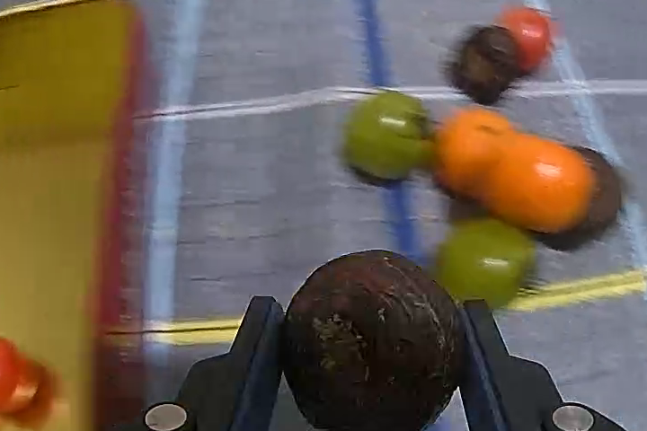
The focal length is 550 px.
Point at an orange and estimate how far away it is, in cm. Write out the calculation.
Position in the image: (541, 183)
Edges: (525, 228), (554, 142)
Apparent span = sqrt((554 - 525)^2 + (228 - 142)^2) = 91 px
True span ≈ 3.1 cm
Depth = focal length * true span / apparent span = 550 * 3.1 / 91 = 18.7 cm
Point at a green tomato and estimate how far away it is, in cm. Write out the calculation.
Position in the image: (386, 131)
Edges: (387, 90), (387, 180)
Apparent span = 180 - 90 = 90 px
True span ≈ 3.6 cm
Depth = focal length * true span / apparent span = 550 * 3.6 / 90 = 22.0 cm
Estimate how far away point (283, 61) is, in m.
0.277
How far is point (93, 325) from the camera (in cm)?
14.5
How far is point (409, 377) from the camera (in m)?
0.099
